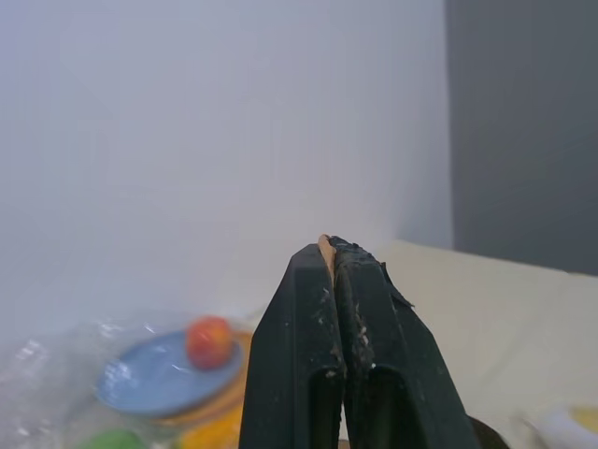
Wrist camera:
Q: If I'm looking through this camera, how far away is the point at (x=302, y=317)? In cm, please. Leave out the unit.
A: 6.5
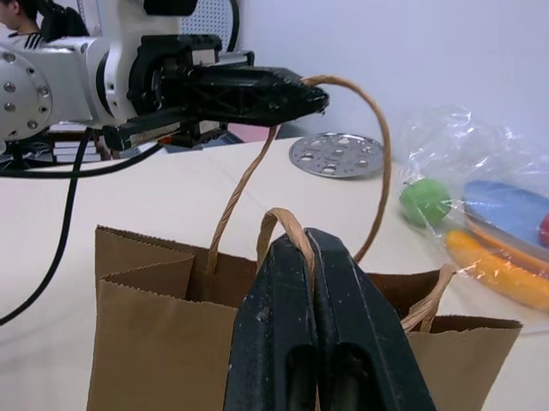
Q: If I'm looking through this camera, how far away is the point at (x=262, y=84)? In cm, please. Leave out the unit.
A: 15.8
